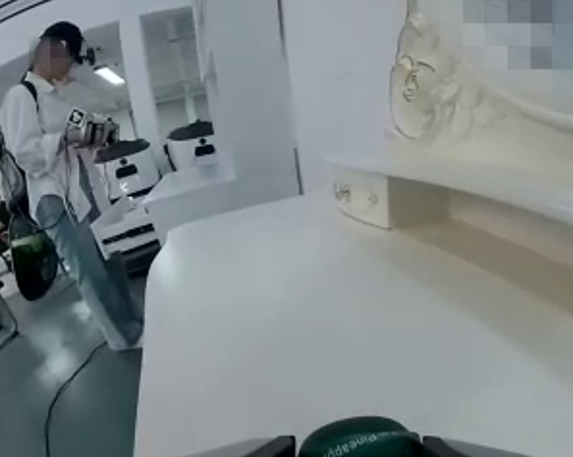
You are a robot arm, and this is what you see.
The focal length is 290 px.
| which farther the spot at column 188, row 442 vs the spot at column 236, row 290 | the spot at column 236, row 290 |
| the spot at column 240, row 53 camera range | 41 inches |
| shallower of the spot at column 431, row 87 and the spot at column 379, row 315 | the spot at column 379, row 315 |
| depth to the spot at column 552, row 340 | 5 inches |
| the spot at column 188, row 442 to the spot at column 552, row 340 dist | 10 inches |
| measured distance the spot at column 240, row 53 to the spot at column 431, row 87 | 35 inches |
| dist the spot at column 379, row 315 to the spot at column 236, row 290 | 6 inches |
| depth at the spot at column 122, row 386 | 47 inches |
